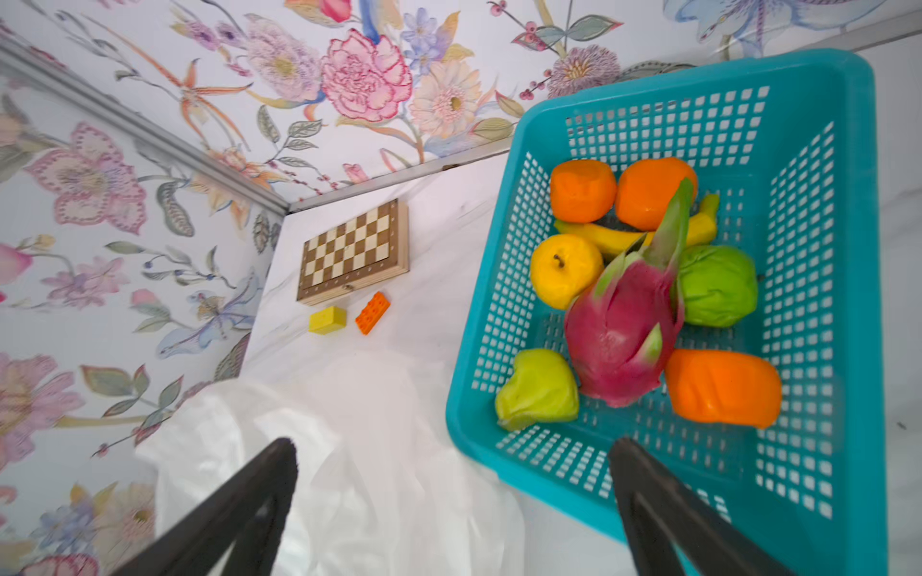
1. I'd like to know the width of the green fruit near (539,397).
7.5 centimetres
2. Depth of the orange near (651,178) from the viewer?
32.7 centimetres
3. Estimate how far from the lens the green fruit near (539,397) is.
30.2 centimetres
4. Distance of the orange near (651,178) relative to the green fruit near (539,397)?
23.4 centimetres
